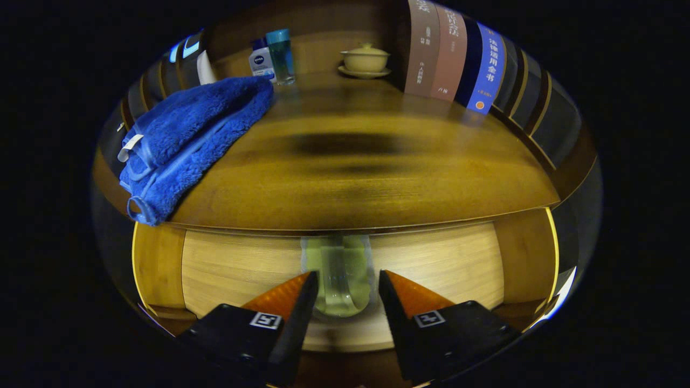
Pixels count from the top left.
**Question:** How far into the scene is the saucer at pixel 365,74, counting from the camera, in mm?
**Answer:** Roughly 197 millimeters from the viewpoint.

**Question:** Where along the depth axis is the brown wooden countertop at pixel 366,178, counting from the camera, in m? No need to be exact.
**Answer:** It's 0.10 meters away.

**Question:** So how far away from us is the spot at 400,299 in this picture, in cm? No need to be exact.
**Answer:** About 8 centimeters from the camera.

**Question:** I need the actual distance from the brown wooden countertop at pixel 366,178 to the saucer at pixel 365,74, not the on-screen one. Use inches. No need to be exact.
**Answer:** Somewhere around 9 inches.

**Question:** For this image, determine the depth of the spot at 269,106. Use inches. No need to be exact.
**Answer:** Roughly 6 inches from the viewpoint.

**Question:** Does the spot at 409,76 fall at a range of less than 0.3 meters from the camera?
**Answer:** yes

